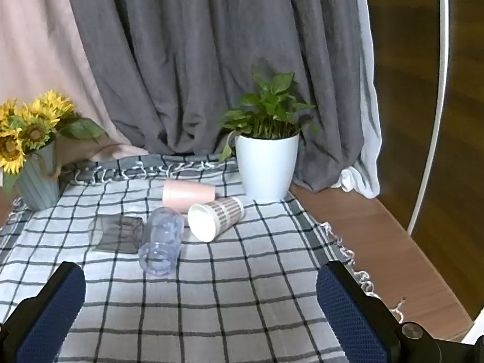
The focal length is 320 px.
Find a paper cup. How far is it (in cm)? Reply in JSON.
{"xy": [208, 219], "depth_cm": 57.2}
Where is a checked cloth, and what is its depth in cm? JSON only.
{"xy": [228, 340], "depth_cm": 38.7}
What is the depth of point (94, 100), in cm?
80.7
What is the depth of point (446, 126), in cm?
41.0
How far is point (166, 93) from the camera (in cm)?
76.1
